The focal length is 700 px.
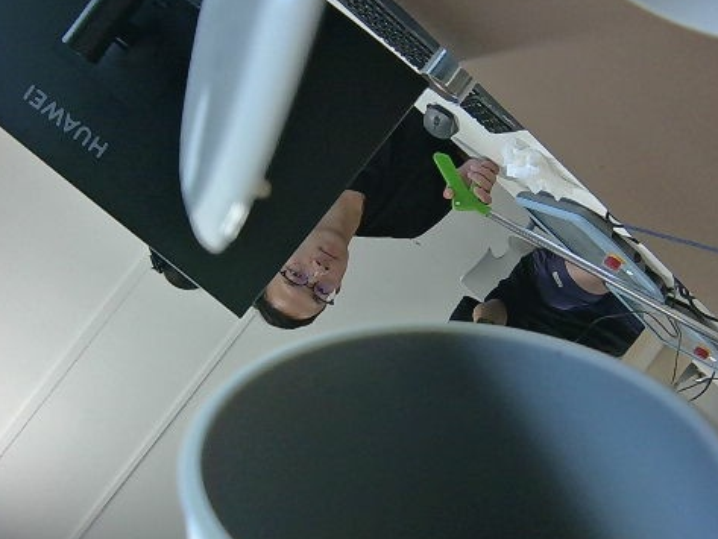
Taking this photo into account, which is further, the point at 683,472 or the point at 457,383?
the point at 457,383

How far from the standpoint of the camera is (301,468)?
0.14 metres

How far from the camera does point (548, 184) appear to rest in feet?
3.93

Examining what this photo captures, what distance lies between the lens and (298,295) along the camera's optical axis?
154.7 cm

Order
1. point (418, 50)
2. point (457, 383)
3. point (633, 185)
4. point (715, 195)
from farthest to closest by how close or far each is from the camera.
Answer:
point (418, 50) → point (633, 185) → point (715, 195) → point (457, 383)

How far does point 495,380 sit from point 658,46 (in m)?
0.38

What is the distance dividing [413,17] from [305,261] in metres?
0.89

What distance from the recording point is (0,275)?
8.168ft

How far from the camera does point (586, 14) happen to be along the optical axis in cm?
47.4

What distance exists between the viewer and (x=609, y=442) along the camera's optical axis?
5.28 inches

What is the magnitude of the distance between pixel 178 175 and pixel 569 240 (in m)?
0.91

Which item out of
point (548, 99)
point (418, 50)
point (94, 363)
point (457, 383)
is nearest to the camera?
point (457, 383)

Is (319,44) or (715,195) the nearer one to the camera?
(715,195)

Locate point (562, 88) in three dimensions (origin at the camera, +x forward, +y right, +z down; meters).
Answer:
(0.606, 0.177, -0.157)

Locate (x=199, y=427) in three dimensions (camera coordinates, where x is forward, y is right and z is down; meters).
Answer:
(0.116, -0.026, 0.026)

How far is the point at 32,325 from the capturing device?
8.343ft

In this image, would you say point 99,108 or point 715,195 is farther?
point 99,108

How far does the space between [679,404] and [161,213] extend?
658mm

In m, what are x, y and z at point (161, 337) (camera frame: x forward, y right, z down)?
(2.649, -0.739, 0.256)

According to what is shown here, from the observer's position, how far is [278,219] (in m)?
0.72

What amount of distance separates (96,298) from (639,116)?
235.0cm

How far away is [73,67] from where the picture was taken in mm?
740

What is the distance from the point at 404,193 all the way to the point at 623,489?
1.50 metres
